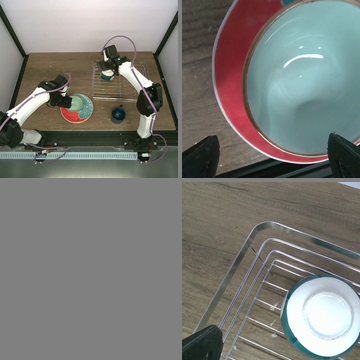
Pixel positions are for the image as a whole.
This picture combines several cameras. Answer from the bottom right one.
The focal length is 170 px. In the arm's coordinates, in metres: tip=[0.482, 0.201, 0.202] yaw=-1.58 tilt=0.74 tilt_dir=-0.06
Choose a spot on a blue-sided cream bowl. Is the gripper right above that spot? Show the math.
Blue-sided cream bowl: pixel (324, 314)
Spot straight below the gripper: (293, 331)
Gap right in the image ~ 0.034 m
Gap up in the image ~ 0.019 m
Image right, in the arm's axes = (cos(yaw), sin(yaw)) = (cos(-1.58), sin(-1.58)) = (-0.009, -1.000)
Image up, in the arm's axes = (-sin(yaw), cos(yaw)) = (1.000, -0.009)
Move = gap right * image right + gap up * image up = 0.034 * (-0.009, -1.000) + 0.019 * (1.000, -0.009) = (0.019, -0.034) m
New position = tip + move = (0.482, 0.201) + (0.019, -0.034) = (0.501, 0.167) m
Length of the move = sqrt(0.019**2 + (-0.034)**2) = 0.039 m
Lined up (within 0.02 m)? 0.039 >= 0.02, so no
